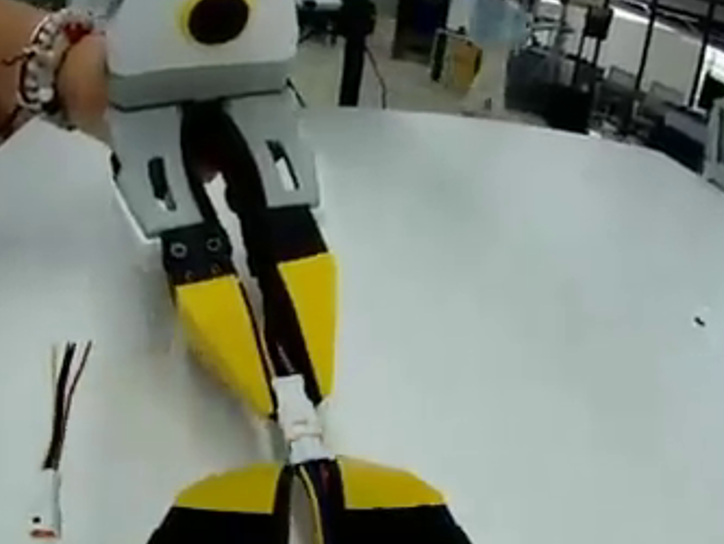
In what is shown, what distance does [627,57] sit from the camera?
448.1cm

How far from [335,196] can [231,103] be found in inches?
7.45

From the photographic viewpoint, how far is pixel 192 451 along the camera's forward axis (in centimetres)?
15.7

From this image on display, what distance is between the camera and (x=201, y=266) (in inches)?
5.62

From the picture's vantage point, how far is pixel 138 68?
0.471ft

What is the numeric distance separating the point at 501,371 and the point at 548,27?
5.750 meters

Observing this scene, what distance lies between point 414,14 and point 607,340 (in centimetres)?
608.7

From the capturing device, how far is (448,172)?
1.499ft

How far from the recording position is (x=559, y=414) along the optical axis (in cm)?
20.2

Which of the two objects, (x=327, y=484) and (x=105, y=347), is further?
(x=105, y=347)

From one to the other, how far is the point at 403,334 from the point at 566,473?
10.8 centimetres

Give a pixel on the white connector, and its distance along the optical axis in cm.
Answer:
[298,425], 13.6 cm

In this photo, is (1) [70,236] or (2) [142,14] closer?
(2) [142,14]

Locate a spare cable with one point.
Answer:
(55, 412)

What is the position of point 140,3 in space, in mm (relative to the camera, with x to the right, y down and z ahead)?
(-74, -95, 127)

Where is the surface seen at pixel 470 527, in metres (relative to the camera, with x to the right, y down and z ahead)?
(0.043, 0.093, 0.148)

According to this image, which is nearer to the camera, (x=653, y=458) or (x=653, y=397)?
(x=653, y=458)

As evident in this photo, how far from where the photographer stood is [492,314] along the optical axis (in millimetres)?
262

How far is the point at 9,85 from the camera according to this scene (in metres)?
0.187
